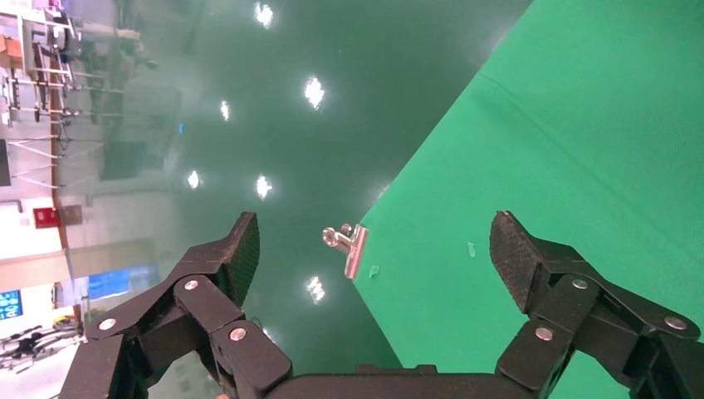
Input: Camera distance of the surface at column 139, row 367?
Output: 9.3 centimetres
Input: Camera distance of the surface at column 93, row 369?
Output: 7.8 centimetres
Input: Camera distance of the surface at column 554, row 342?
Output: 8.2 centimetres
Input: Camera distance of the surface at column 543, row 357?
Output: 7.8 centimetres
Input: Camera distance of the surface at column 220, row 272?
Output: 11.5 centimetres
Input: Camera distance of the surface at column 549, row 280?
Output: 11.2 centimetres
